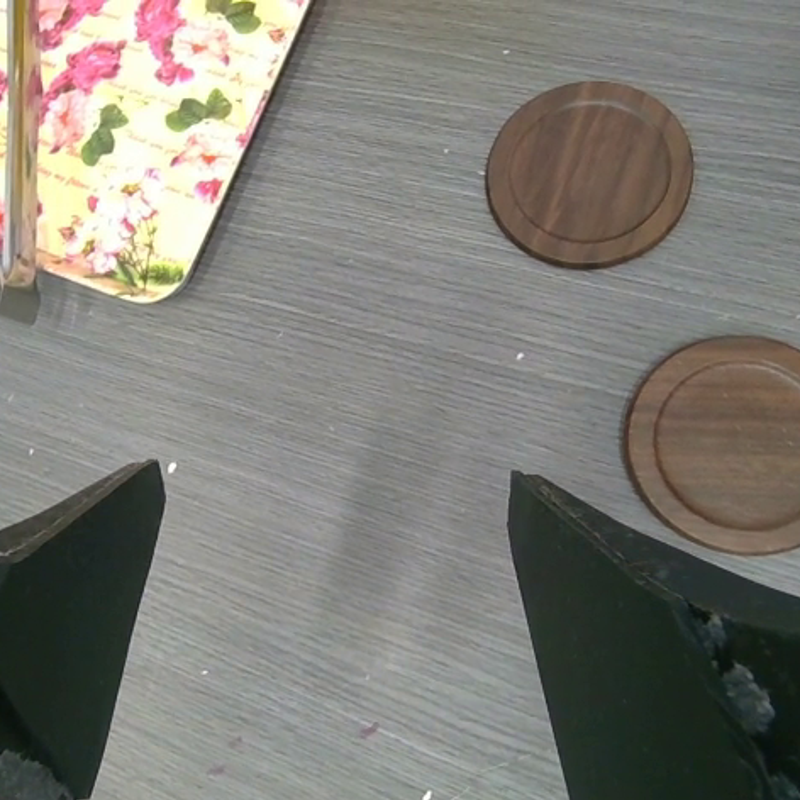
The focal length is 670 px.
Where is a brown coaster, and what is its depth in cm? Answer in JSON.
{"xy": [744, 444], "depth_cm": 26.9}
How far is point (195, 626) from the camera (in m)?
0.31
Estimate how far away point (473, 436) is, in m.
0.30
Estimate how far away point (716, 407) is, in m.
0.27
